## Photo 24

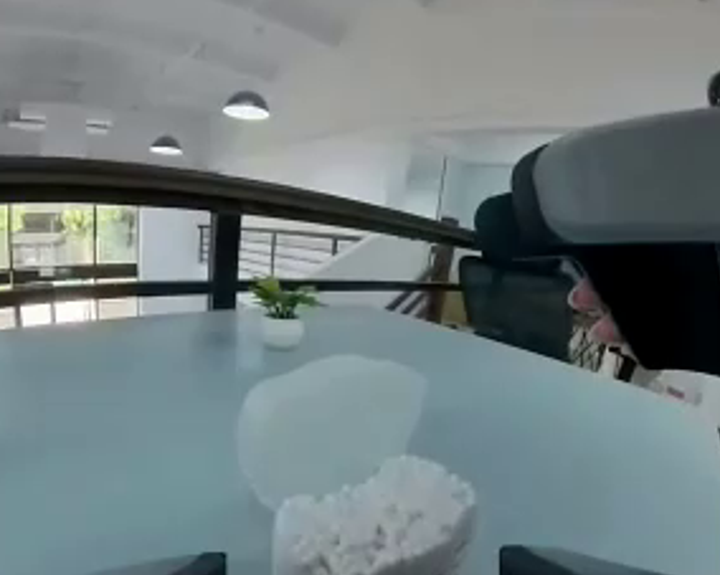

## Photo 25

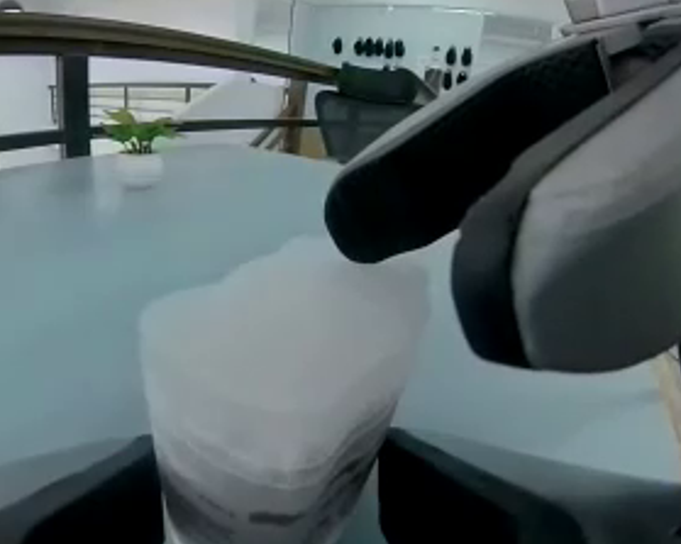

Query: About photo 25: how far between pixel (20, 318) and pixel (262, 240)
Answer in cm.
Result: approximately 20 cm
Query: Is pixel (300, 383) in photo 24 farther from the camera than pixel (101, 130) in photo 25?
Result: no
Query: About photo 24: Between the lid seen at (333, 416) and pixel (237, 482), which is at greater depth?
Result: pixel (237, 482)
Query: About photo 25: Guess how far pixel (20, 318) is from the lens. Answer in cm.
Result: approximately 16 cm
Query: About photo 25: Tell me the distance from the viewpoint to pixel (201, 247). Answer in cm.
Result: approximately 28 cm
